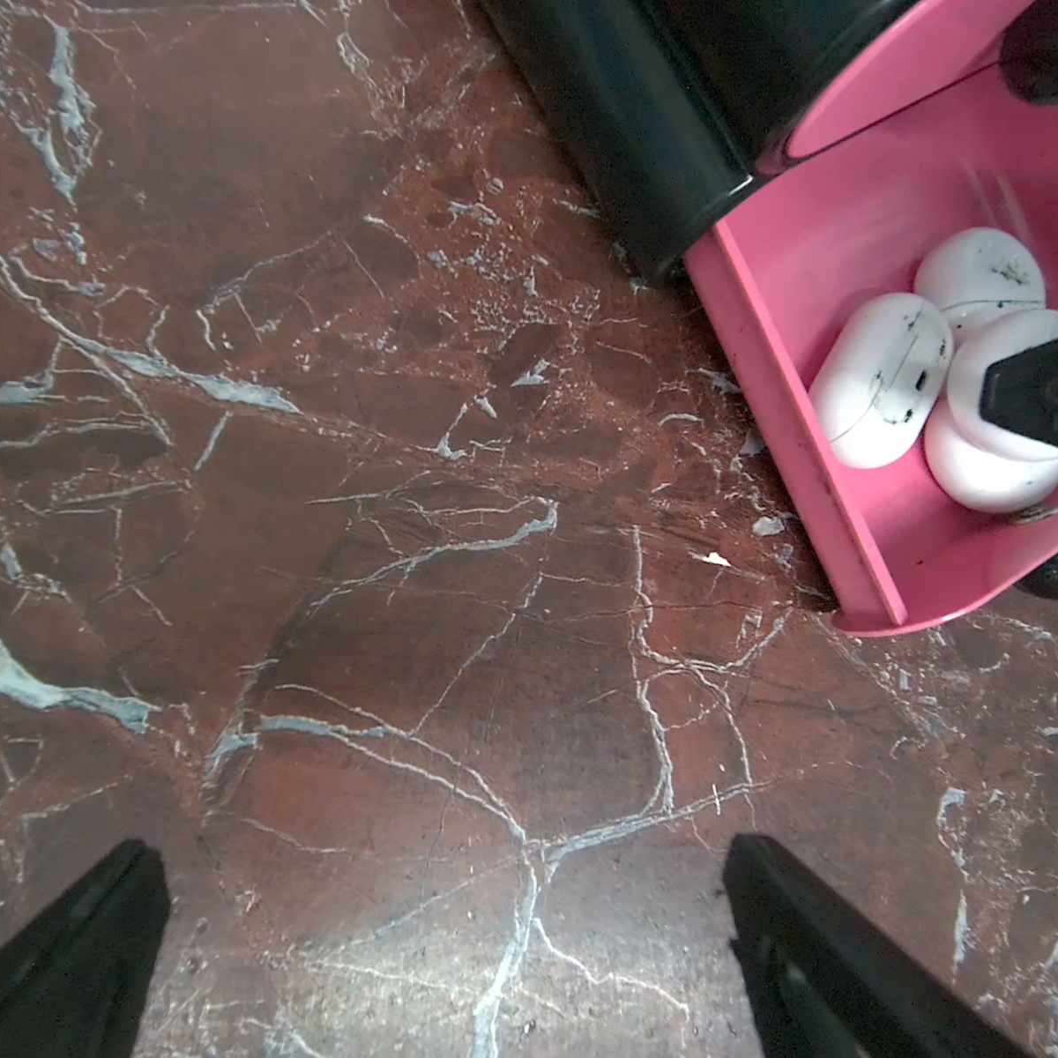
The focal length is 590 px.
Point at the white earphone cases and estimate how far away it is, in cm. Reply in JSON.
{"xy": [881, 391], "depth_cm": 20.6}
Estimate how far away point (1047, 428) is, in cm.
15.7
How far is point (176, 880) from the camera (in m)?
0.177
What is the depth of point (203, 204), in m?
0.215
